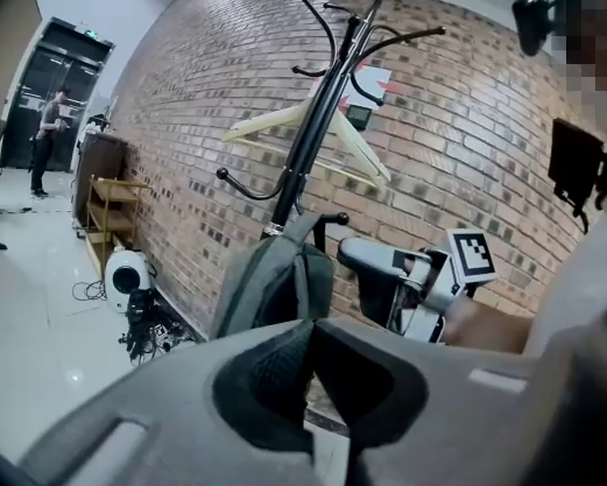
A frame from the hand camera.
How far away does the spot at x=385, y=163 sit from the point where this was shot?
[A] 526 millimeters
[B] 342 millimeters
[A]
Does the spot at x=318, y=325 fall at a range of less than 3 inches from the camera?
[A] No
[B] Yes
[A]
